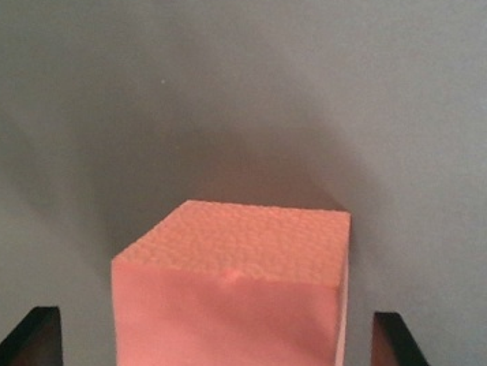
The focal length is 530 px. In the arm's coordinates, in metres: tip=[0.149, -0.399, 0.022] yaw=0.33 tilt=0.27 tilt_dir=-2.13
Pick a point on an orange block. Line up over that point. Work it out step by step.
Orange block: pixel (229, 295)
Going straight down, the gripper lands at: (218, 338)
Offset right in the image: about 0.012 m
Offset up in the image: about 0.033 m
Image right, in the arm's axes = (cos(yaw), sin(yaw)) = (cos(0.33), sin(0.33)) = (0.946, 0.324)
Image up, in the arm's axes = (-sin(yaw), cos(yaw)) = (-0.324, 0.946)
Move = offset right * image right + offset up * image up = 0.012 * (0.946, 0.324) + 0.033 * (-0.324, 0.946) = (0.001, 0.035) m
New position = tip + move = (0.149, -0.399) + (0.001, 0.035) = (0.150, -0.364) m
Length of the move = sqrt(0.001^2 + 0.035^2) = 0.035 m
Lined up already (within 0.02 m)? 0.035 >= 0.02, so no
